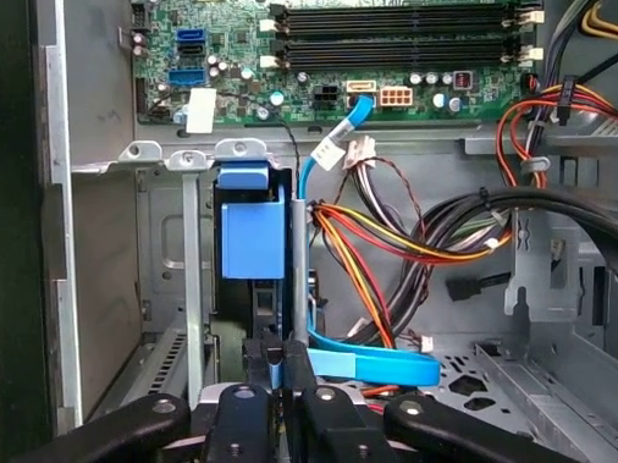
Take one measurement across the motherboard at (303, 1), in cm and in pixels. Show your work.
Physical span ≈ 24.3 cm
Edges: (132, 1), (536, 1)
Apparent span = 536 - 132 = 404 px
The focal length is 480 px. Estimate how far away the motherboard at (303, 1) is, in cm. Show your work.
Depth = focal length * physical span / apparent span = 480 * 24.3 / 404 = 28.9 cm
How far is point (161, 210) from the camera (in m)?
0.32
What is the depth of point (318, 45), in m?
0.29
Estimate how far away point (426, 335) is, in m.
0.32
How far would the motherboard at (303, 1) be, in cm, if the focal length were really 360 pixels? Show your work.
Depth = focal length * physical span / apparent span = 360 * 24.3 / 404 = 21.7 cm
